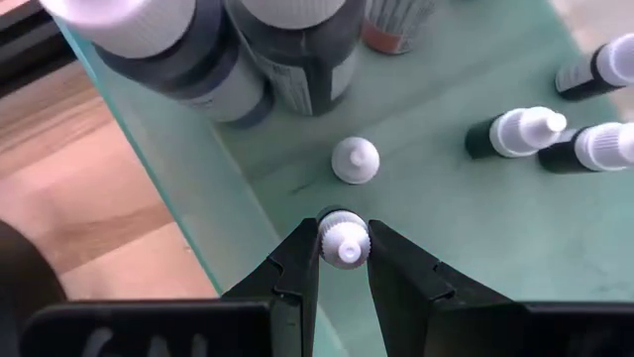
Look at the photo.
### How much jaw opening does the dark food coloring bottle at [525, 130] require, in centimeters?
roughly 1.8cm

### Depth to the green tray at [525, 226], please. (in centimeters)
roughly 15.0cm

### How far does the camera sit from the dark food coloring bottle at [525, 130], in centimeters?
roughly 11.0cm

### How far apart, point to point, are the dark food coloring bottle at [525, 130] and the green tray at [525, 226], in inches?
roughly 2.4in

